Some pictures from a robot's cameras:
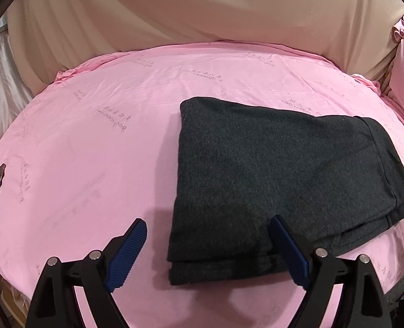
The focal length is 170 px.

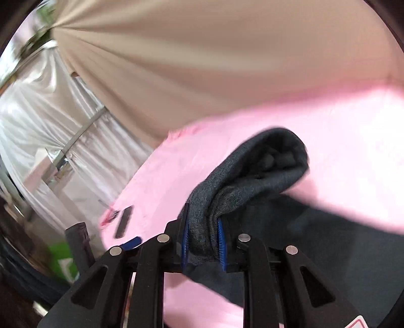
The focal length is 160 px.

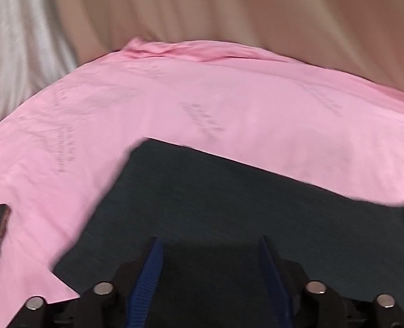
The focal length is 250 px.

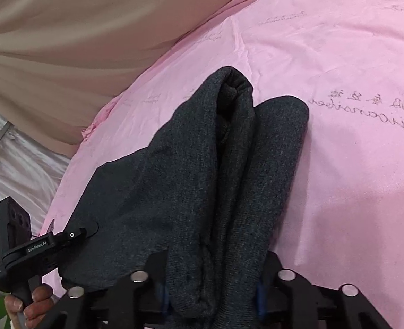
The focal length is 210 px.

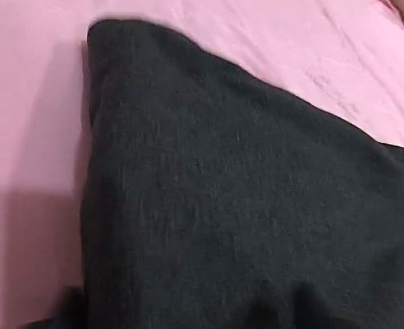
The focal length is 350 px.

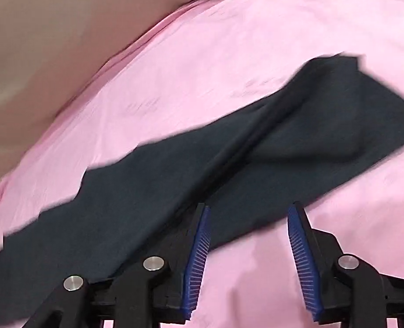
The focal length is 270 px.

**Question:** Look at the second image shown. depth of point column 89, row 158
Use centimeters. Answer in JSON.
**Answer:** {"estimate_cm": 83.2}

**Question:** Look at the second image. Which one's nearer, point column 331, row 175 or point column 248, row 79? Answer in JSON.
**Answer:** {"estimate": "point column 331, row 175"}

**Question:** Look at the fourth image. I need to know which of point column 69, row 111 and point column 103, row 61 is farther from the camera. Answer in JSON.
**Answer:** {"estimate": "point column 69, row 111"}

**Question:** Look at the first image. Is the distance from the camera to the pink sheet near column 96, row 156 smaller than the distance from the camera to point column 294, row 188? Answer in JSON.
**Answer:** {"estimate": false}

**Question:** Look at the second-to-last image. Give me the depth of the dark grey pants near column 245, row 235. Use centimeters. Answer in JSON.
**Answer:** {"estimate_cm": 13.6}

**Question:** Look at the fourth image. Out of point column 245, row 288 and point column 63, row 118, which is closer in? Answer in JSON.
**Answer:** {"estimate": "point column 245, row 288"}

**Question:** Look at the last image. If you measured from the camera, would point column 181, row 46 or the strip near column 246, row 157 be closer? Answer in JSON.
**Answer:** {"estimate": "strip near column 246, row 157"}

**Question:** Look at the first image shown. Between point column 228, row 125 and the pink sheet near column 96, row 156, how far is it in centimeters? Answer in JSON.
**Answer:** {"estimate_cm": 19.1}

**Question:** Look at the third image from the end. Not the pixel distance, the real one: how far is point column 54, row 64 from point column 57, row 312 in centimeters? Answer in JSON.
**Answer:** {"estimate_cm": 87.0}

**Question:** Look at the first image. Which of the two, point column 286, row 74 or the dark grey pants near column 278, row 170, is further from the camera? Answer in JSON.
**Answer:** {"estimate": "point column 286, row 74"}

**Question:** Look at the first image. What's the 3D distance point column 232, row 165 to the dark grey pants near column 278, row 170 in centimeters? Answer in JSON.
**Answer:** {"estimate_cm": 4.7}

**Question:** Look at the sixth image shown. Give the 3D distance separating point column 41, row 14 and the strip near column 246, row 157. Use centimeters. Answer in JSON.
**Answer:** {"estimate_cm": 51.7}

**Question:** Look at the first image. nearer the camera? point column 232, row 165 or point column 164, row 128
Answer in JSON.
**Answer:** {"estimate": "point column 232, row 165"}

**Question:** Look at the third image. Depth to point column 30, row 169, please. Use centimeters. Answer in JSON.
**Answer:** {"estimate_cm": 32.6}

